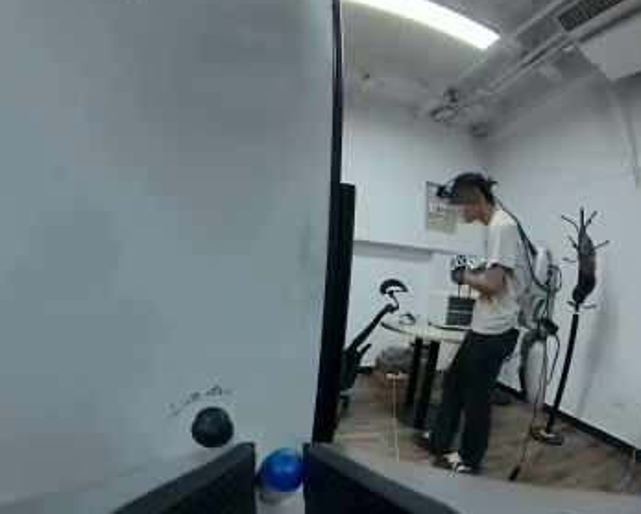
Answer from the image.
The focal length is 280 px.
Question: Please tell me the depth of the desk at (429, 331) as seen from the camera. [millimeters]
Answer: Approx. 1853 millimeters.

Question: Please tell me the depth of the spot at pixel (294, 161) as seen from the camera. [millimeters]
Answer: Approx. 232 millimeters.

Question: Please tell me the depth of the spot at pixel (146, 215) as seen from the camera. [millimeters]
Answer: Approx. 111 millimeters.

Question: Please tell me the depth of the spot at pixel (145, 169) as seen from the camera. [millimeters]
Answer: Approx. 110 millimeters.

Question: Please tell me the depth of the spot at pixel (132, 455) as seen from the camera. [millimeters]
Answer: Approx. 93 millimeters.

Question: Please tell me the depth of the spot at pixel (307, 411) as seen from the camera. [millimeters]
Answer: Approx. 271 millimeters.

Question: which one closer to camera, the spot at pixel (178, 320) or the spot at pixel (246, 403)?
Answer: The spot at pixel (178, 320).

